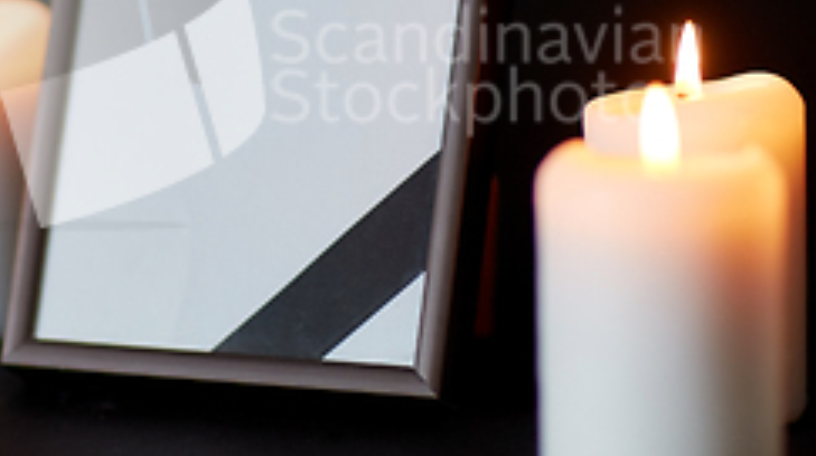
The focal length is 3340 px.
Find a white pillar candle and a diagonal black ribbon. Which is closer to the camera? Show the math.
White pillar candle: pixel (659, 340), depth: about 79.5 cm
Diagonal black ribbon: pixel (347, 279), depth: about 89.3 cm
Compare the depths: 79.5 < 89.3
Answer: white pillar candle
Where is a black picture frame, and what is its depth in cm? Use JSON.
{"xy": [468, 72], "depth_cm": 89.5}
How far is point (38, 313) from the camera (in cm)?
91.7
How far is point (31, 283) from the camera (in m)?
0.919
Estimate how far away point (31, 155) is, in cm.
93.1
